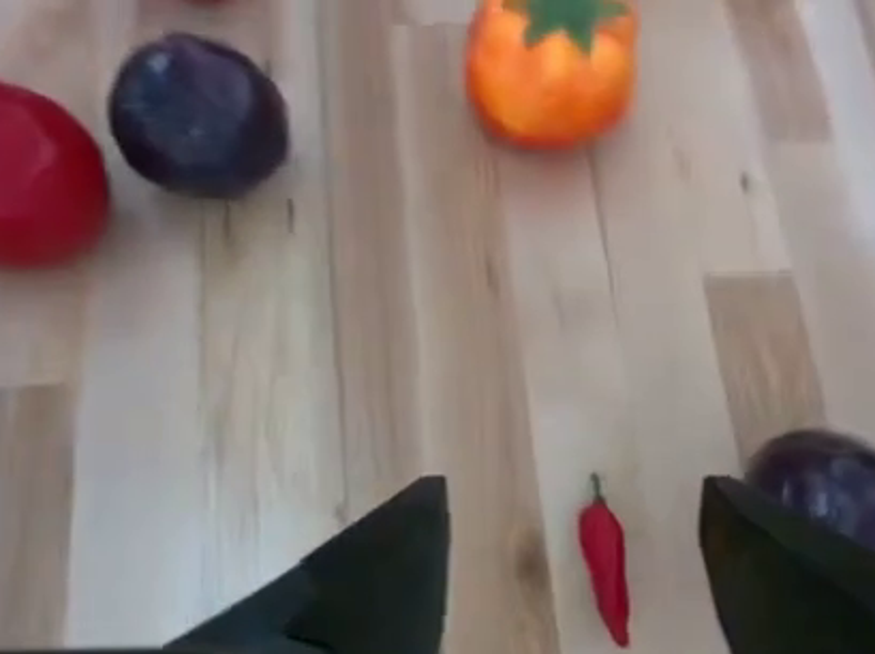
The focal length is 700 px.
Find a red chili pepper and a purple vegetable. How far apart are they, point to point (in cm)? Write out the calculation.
Red chili pepper: pixel (602, 531), depth ≈ 26.8 cm
Purple vegetable: pixel (816, 469), depth ≈ 24.5 cm
Difference across the image ≈ 7.7 cm
Depth difference = 26.8 − 24.5 = 2.3 cm
Straight-line distance = √(difference across the image² + depth difference²) = √(7.7² + 2.3²) = 8.0 cm
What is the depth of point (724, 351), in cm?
30.6
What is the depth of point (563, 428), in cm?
28.6
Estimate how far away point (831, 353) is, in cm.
31.3
